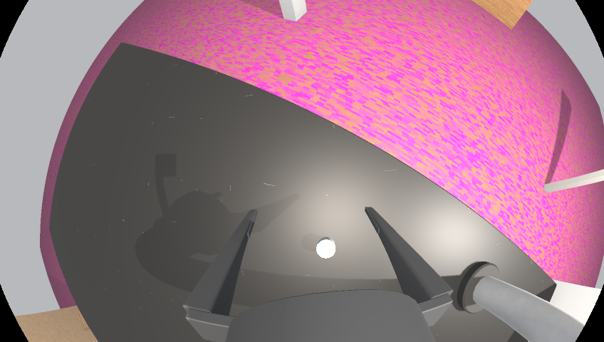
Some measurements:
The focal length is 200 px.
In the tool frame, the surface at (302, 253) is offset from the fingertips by 0.7cm left, 10.2cm down and 5.6cm forward.
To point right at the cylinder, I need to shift 2.1cm right and 7.6cm down.
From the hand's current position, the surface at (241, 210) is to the left.
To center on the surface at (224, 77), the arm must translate left.
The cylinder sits 23.2cm from the camera.
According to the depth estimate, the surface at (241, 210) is 28.1cm from the camera.
